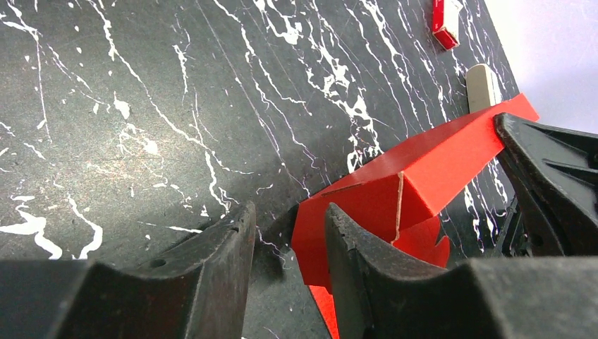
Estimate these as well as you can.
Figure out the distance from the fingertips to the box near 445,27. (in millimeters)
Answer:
~353 millimeters
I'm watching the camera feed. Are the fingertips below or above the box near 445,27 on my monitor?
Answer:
below
